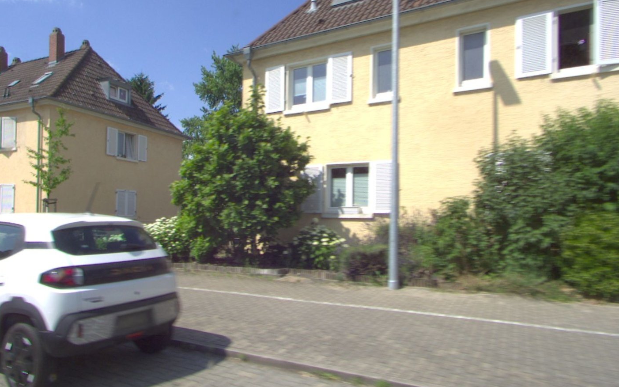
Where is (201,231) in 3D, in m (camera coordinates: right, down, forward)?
(-2.70, 0.91, 10.54)

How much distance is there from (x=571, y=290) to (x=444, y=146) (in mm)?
4301

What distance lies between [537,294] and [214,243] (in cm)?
693

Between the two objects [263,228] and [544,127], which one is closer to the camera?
[544,127]

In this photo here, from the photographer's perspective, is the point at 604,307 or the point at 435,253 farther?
the point at 435,253

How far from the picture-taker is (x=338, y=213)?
12144 mm

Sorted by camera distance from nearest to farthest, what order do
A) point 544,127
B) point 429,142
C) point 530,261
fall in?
point 530,261
point 544,127
point 429,142

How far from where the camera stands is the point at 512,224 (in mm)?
8433

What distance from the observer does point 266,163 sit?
1036 centimetres

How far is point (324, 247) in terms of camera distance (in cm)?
1068

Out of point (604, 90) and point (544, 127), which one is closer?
point (544, 127)

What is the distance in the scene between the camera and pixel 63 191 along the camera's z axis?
18.4 m

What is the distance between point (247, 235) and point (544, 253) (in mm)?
6497

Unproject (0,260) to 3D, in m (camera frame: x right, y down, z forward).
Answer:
(-2.87, 0.60, 3.78)

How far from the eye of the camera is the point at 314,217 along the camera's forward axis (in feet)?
40.3

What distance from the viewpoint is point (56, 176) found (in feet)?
59.3

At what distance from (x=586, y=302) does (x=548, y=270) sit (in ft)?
2.77

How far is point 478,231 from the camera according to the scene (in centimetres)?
944

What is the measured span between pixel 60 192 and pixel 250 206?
12379 millimetres

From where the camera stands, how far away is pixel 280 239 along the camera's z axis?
12193 mm

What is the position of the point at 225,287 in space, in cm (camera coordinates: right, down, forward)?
(-165, 177, 829)

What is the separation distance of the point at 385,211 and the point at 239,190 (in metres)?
3.83

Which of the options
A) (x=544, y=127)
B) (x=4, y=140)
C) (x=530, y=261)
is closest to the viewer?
(x=530, y=261)
